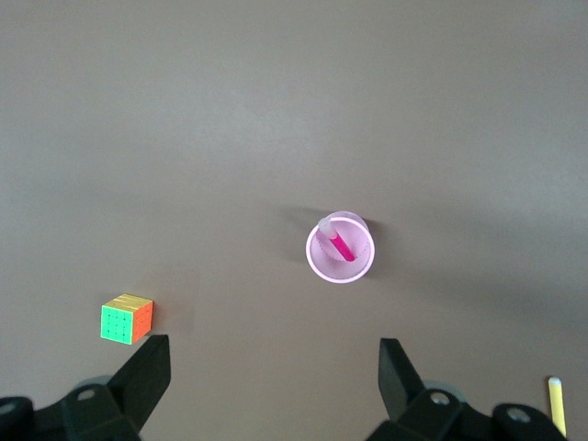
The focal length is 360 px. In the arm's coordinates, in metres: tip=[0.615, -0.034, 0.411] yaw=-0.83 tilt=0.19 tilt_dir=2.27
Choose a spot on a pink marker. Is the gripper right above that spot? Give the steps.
Pink marker: at (339, 245)
Where the gripper would land: (337, 247)
Offset right in the image: about 0.003 m
Offset up in the image: about 0.004 m
Image right, in the arm's axes = (cos(yaw), sin(yaw)) = (cos(-0.83), sin(-0.83)) = (0.675, -0.738)
Image up, in the arm's axes = (-sin(yaw), cos(yaw)) = (0.738, 0.675)
Move = offset right * image right + offset up * image up = 0.003 * (0.675, -0.738) + 0.004 * (0.738, 0.675) = (0.005, 0.000) m
Target = tip + move = (0.615, -0.034) + (0.005, 0.000) = (0.620, -0.034) m
Distance to move = sqrt(0.005^2 + 0.000^2) = 0.005 m
Lined up (within 0.02 m)? 0.005 < 0.02, so yes
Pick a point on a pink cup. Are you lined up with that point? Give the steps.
Pink cup: at (312, 258)
Where the gripper would land: (337, 247)
Offset right in the image: about -0.033 m
Offset up in the image: about -0.012 m
Image right, in the arm's axes = (cos(yaw), sin(yaw)) = (cos(-0.83), sin(-0.83)) = (0.675, -0.738)
Image up, in the arm's axes = (-sin(yaw), cos(yaw)) = (0.738, 0.675)
Move = offset right * image right + offset up * image up = -0.033 * (0.675, -0.738) + (-0.012) * (0.738, 0.675) = (-0.031, 0.016) m
Target = tip + move = (0.615, -0.034) + (-0.031, 0.016) = (0.584, -0.018) m
Distance to move = sqrt((-0.031)^2 + 0.016^2) = 0.035 m
Lined up (within 0.02 m)? 0.035 >= 0.02, so no
